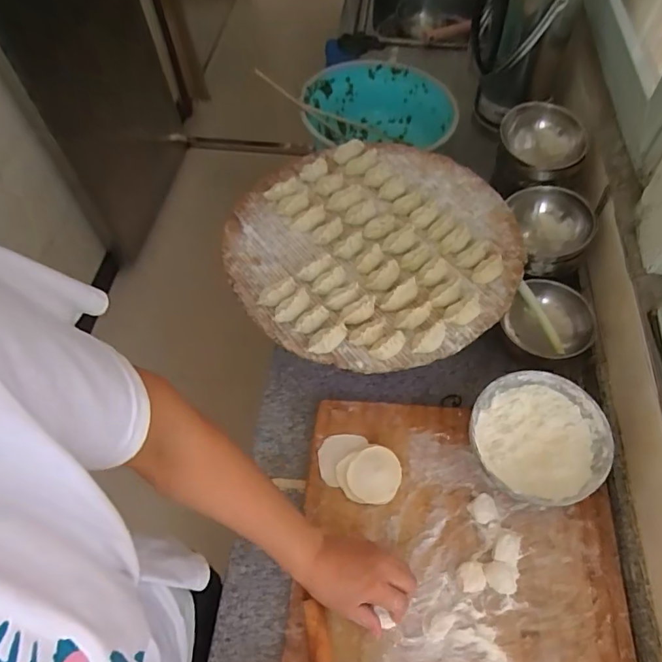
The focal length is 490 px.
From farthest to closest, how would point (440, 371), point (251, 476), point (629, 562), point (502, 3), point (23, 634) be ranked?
point (502, 3)
point (440, 371)
point (629, 562)
point (251, 476)
point (23, 634)

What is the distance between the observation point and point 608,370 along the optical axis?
66.0cm

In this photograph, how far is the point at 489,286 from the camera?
664 mm

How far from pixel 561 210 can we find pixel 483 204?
0.131 metres

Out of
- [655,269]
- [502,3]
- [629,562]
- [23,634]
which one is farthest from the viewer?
[502,3]

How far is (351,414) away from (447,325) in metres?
0.181

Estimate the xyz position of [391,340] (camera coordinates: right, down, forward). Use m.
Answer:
(0.077, 0.012, 0.597)

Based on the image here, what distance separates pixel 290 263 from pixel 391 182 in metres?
0.204

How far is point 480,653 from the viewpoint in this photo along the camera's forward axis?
498 mm

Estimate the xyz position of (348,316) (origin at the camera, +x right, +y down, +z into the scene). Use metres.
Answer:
(0.026, -0.017, 0.631)

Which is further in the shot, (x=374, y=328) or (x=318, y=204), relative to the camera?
(x=318, y=204)

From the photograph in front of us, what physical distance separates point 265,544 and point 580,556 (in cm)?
37.7

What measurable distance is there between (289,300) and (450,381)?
0.268 metres

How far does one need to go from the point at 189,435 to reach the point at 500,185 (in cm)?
69.8

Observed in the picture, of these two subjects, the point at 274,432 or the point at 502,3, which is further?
the point at 502,3

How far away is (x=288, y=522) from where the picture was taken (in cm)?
48.0

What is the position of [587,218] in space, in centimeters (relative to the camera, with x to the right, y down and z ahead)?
(39.4, -17.1, 73.0)

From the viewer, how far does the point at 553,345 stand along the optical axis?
705mm

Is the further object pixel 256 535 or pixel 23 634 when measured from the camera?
pixel 256 535

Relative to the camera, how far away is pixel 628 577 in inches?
20.55

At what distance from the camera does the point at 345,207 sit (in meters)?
0.758

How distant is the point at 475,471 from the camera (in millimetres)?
615

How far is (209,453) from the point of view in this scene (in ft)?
1.469
